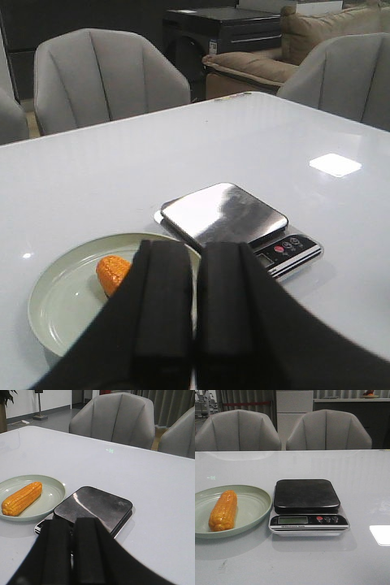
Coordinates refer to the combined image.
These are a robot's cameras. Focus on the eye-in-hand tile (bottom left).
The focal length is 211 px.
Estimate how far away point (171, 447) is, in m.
1.009
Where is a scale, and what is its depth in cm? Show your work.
Location: (96, 506)
Edges: (53, 509), (131, 513)
Size in the image = sqrt((131 - 53)^2 + (513 - 509)^2) = 78 px
Physical size ≈ 16.9 cm
Distance from the camera = focal length * physical size / size in the image = 211 * 16.9 / 78 = 45.7 cm
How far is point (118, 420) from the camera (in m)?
1.208
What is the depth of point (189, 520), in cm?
48.2
